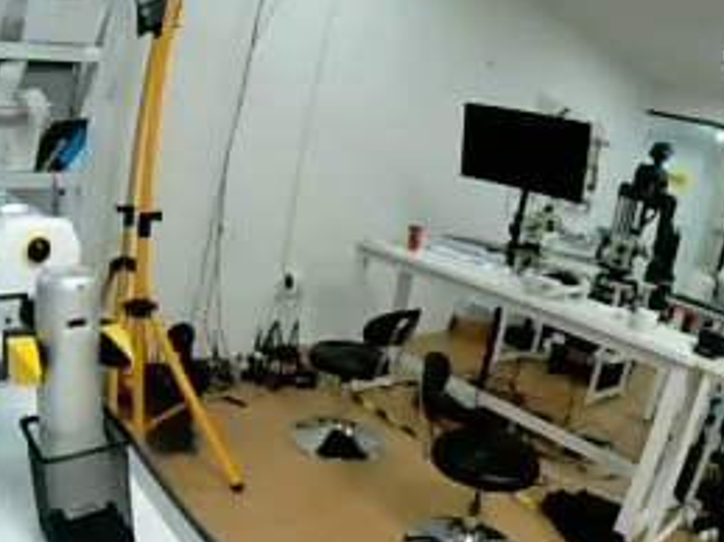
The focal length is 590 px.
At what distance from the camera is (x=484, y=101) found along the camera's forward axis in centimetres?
381.3

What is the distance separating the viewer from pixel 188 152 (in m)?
2.593

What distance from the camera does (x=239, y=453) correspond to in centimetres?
210.7

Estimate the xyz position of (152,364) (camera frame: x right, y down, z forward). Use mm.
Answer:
(-834, 337, 2211)

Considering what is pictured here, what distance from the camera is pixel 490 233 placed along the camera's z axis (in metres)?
4.146

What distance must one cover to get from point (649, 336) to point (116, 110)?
2.219m

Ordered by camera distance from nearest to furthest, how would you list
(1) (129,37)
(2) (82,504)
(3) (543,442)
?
(2) (82,504), (1) (129,37), (3) (543,442)

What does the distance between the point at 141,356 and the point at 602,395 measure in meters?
2.627

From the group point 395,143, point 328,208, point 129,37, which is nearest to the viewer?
point 129,37

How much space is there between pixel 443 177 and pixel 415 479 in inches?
84.51

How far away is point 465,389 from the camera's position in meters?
2.702

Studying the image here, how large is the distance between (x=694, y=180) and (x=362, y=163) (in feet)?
12.230

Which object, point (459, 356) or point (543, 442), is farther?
point (459, 356)

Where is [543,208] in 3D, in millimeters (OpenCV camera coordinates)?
(1044, -390, 3332)

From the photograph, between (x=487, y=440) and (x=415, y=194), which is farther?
(x=415, y=194)

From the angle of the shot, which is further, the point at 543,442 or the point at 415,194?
the point at 415,194

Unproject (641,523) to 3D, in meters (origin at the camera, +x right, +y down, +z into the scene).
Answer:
(0.938, 0.833, 1.690)

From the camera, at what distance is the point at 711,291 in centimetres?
288.3

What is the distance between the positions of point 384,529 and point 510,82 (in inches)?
127.71

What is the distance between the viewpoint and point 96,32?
67.31 inches

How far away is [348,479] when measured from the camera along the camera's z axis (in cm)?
202.5

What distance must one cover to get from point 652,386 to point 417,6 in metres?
2.859

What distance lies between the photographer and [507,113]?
8.122 ft
